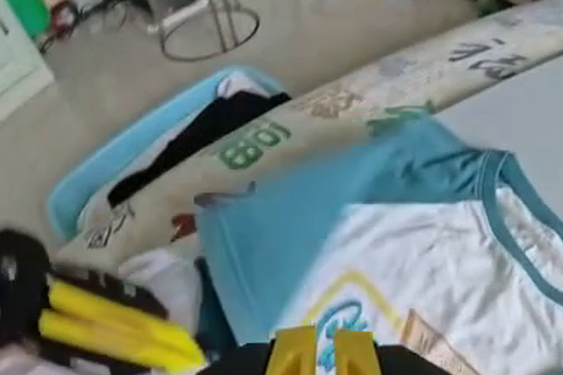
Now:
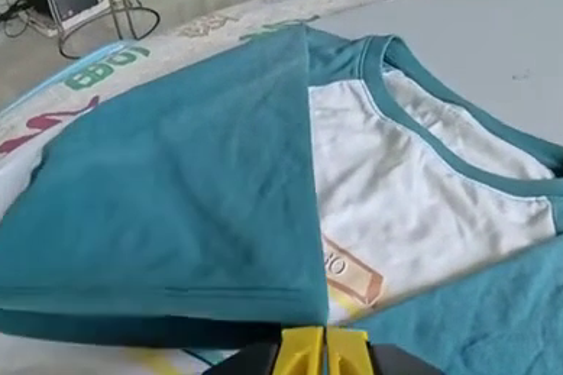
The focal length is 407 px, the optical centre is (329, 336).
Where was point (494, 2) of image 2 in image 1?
out of view
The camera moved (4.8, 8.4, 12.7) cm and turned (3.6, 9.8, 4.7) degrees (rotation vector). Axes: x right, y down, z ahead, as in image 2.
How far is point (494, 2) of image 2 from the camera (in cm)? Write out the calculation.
In image 1: out of view, so can't triangulate
Estimated depth ≈ 43.5 cm
